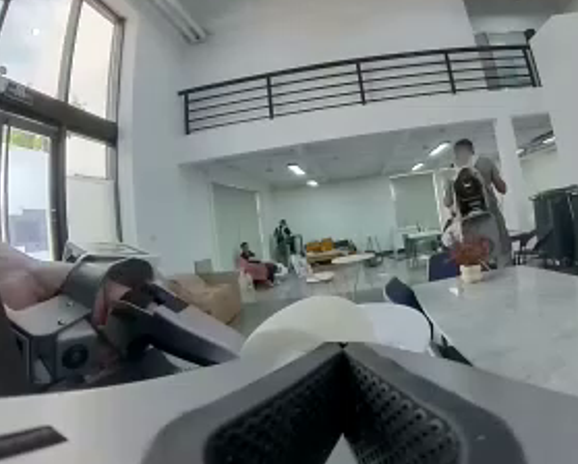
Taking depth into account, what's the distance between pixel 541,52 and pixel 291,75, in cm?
~421.2 cm
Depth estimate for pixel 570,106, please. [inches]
The camera is 123.7 in from pixel 570,106.
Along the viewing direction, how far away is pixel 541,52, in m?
Depth: 3.505 m.
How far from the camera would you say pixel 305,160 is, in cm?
It's about 608.5 cm away.
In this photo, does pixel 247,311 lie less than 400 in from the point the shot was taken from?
Yes
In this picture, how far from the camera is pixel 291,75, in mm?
About 4772 mm.
